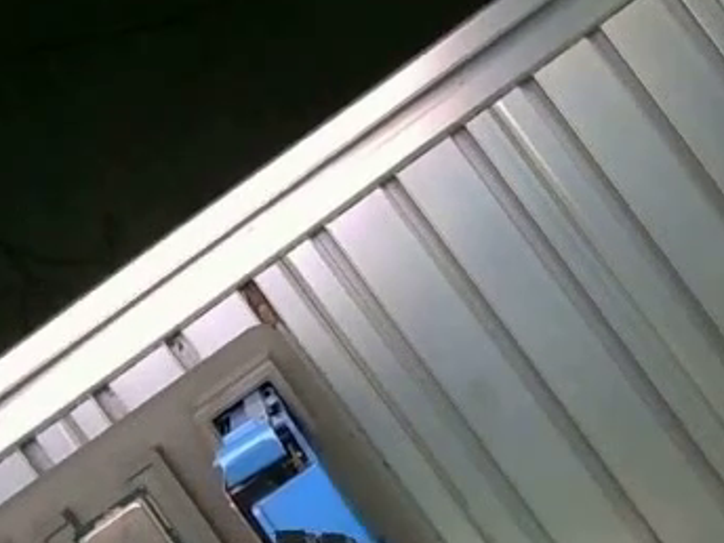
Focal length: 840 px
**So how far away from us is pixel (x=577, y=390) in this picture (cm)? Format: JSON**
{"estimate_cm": 39.1}

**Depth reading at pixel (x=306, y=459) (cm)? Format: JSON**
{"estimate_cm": 21.8}

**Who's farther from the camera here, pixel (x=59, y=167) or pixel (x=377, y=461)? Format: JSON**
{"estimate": "pixel (x=59, y=167)"}

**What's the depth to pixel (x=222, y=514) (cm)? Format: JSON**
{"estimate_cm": 35.5}

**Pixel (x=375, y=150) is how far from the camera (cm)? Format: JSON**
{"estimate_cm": 38.1}

